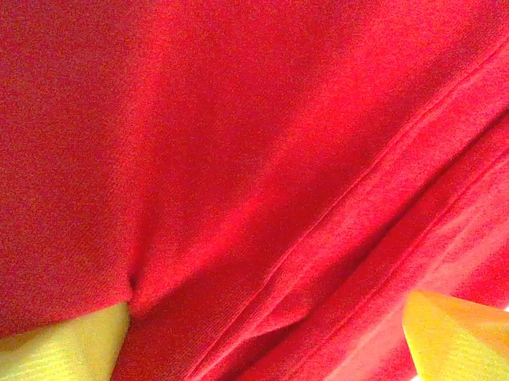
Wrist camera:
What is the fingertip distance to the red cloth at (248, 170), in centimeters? 4.2 centimeters
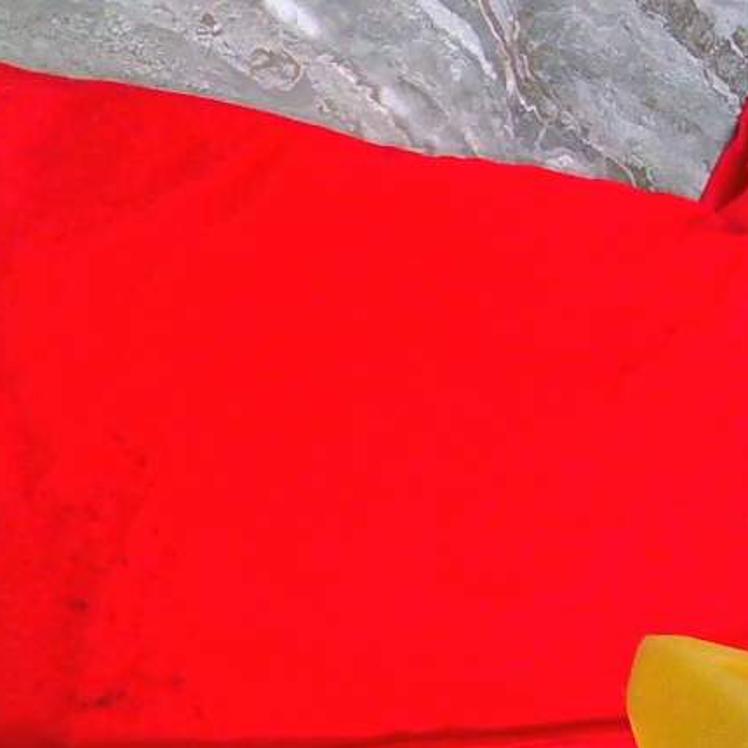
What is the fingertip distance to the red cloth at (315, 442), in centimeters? 17.6 centimeters
